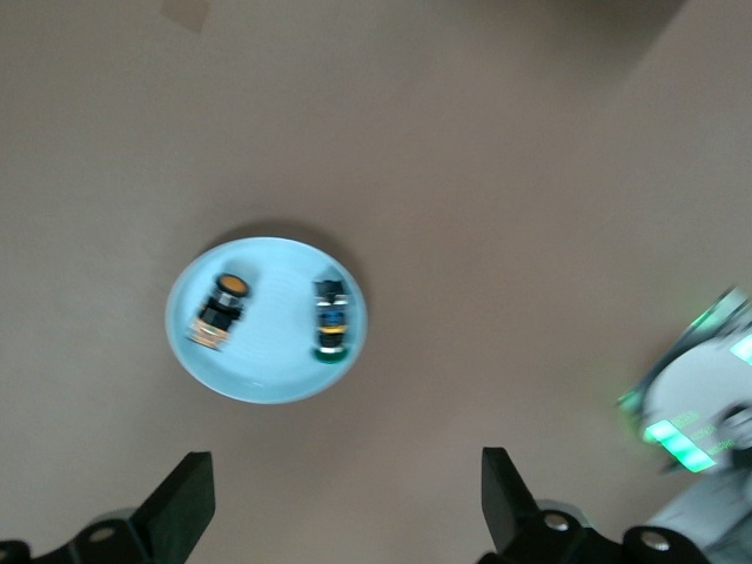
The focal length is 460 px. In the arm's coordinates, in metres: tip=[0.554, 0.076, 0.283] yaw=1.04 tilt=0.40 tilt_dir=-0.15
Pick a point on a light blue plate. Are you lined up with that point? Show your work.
Light blue plate: pixel (264, 364)
Spot straight below the gripper: (317, 217)
Error right in the image ≈ -0.068 m
Error up in the image ≈ -0.156 m
Image right, in the arm's axes = (cos(yaw), sin(yaw)) = (cos(1.04), sin(1.04)) = (0.506, 0.862)
Image up, in the arm's axes = (-sin(yaw), cos(yaw)) = (-0.862, 0.506)
Move = error right × image right + error up × image up = -0.068 × (0.506, 0.862) + (-0.156) × (-0.862, 0.506) = (0.100, -0.138) m
Goal = tip + move = (0.554, 0.076) + (0.100, -0.138) = (0.654, -0.062) m
Length of the move = √(0.100² + (-0.138)²) = 0.170 m
Lined up (within 0.02 m)? 0.170 ≥ 0.02, so no
